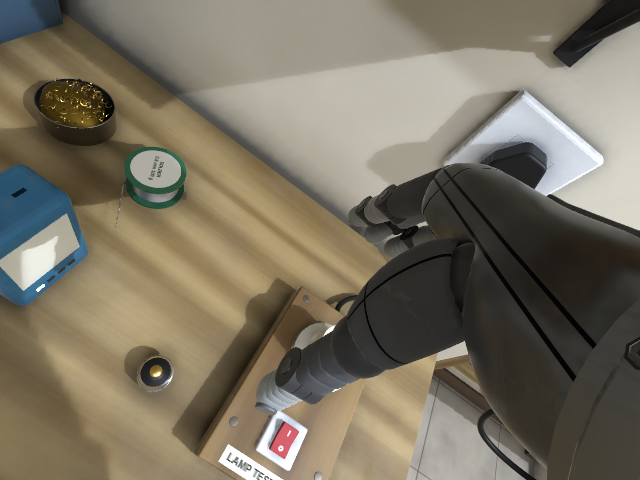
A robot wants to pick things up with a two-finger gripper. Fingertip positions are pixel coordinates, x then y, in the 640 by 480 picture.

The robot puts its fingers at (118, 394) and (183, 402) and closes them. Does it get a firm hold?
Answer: No

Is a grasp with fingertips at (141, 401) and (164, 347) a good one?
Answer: Yes

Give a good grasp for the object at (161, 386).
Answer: [[122, 374], [187, 374]]

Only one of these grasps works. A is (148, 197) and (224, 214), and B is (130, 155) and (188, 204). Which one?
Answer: B

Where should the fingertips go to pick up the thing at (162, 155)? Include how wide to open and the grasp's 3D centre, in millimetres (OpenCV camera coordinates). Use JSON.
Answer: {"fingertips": [[112, 178], [194, 186]], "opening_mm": 75, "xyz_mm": [-167, -58, 337]}

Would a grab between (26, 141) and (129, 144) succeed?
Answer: No

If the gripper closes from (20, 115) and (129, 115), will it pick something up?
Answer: Yes

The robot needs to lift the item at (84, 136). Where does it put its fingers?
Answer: [[23, 114], [128, 115]]

